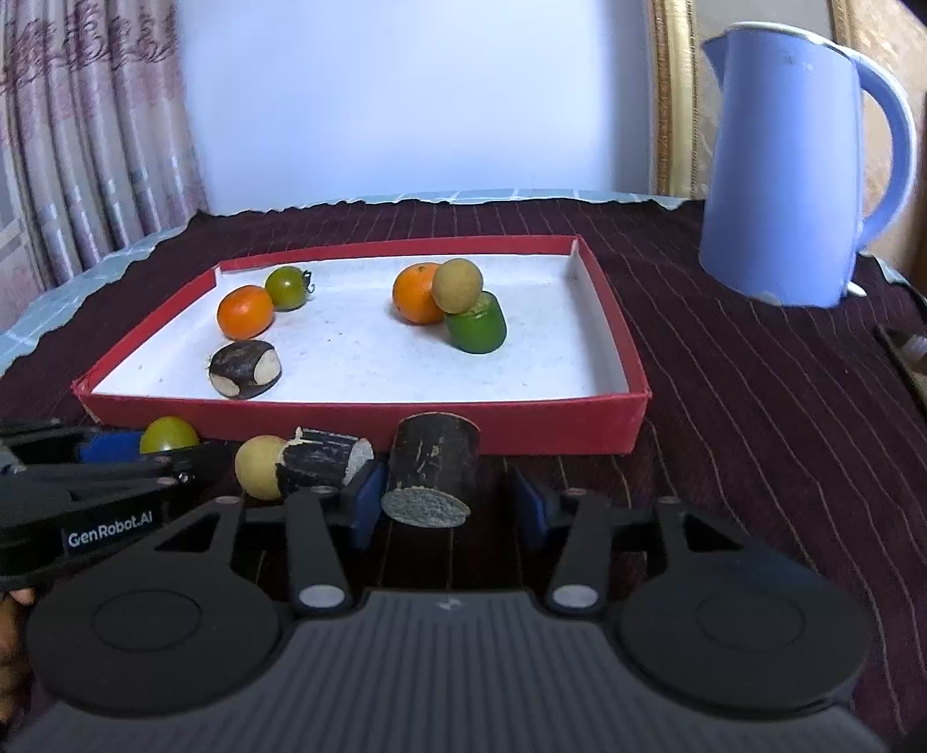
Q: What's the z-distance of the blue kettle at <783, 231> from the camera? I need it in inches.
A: Approximately 9.6 inches.
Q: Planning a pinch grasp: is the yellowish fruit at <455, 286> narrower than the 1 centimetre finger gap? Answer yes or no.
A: No.
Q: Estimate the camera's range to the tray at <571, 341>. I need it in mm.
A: That's 248 millimetres.
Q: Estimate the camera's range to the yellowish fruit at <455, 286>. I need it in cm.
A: Looks like 22.1 centimetres.
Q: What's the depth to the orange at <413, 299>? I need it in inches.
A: The orange at <413, 299> sits about 10.3 inches away.
